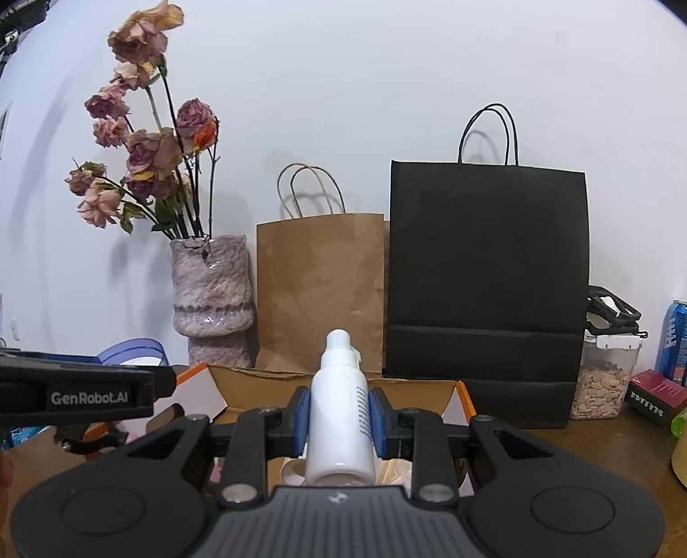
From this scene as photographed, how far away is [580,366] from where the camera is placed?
13.44 inches

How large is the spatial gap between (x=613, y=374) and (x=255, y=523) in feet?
1.554

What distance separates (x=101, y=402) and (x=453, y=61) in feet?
1.929

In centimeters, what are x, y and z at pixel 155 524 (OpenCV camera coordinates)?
(-3.1, 3.9, 3.7)

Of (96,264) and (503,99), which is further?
(96,264)

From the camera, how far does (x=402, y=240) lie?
384mm

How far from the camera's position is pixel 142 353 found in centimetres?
18.9

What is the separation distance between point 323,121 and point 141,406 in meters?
0.495

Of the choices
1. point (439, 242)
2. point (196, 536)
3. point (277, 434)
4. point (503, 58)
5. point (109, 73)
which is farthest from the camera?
point (109, 73)

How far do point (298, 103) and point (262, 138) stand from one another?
0.086 meters

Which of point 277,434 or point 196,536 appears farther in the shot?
point 277,434

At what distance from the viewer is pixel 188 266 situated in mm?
441

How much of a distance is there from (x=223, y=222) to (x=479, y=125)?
1.490 feet

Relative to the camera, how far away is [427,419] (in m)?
0.090

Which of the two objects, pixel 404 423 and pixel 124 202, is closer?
pixel 404 423

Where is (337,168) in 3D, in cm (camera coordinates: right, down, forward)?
(-0.8, -17.2, 50.1)

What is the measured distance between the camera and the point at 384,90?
468 mm

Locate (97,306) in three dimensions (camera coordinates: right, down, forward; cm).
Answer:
(-63.5, 5.2, 69.2)

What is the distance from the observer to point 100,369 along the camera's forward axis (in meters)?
0.105

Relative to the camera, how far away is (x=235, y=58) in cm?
52.7

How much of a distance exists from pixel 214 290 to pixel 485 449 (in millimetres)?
440

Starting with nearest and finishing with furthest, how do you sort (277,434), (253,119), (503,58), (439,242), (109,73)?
(277,434) → (439,242) → (503,58) → (253,119) → (109,73)

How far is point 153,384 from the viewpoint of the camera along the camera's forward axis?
12.0 centimetres
